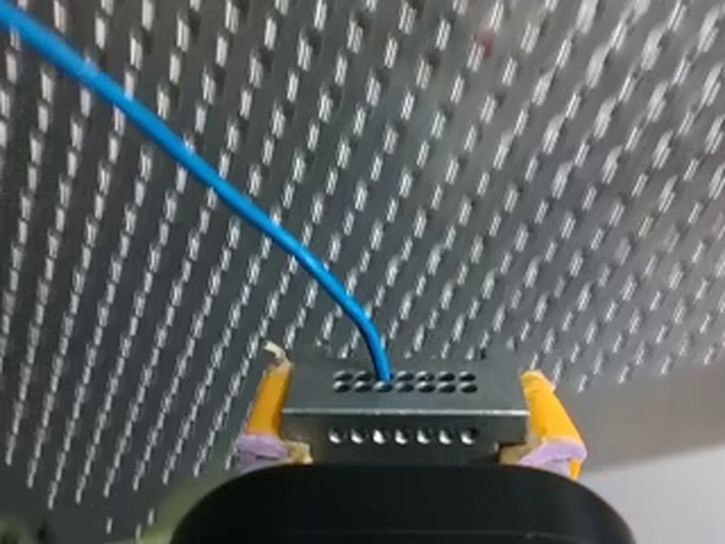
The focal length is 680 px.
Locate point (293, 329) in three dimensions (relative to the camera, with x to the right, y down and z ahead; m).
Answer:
(-0.034, 0.028, 0.333)

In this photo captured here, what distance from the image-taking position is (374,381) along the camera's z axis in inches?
4.84

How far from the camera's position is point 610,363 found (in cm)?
32.9

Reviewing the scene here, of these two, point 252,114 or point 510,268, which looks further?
point 510,268

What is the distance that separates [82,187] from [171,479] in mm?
187

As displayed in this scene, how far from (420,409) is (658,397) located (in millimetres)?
264

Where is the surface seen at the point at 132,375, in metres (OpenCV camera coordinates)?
(-0.118, 0.053, 0.356)

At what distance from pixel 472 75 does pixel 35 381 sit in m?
0.271

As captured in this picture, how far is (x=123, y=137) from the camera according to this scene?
0.284 meters

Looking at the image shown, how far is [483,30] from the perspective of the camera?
9.81 inches

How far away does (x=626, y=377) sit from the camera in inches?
13.14

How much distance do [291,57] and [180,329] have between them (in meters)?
0.147

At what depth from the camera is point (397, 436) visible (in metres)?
0.119

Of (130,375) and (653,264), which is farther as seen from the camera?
(130,375)

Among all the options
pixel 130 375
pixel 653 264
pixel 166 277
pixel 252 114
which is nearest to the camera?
pixel 252 114

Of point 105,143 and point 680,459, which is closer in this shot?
point 105,143

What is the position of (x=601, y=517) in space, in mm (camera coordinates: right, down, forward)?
(30, 31, 83)

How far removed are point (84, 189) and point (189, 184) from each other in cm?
4.5

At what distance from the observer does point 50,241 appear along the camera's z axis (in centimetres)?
31.6

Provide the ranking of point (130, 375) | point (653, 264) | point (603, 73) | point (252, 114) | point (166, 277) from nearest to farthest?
1. point (603, 73)
2. point (252, 114)
3. point (653, 264)
4. point (166, 277)
5. point (130, 375)

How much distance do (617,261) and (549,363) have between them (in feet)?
0.209

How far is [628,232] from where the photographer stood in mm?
289

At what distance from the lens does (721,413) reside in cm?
34.1
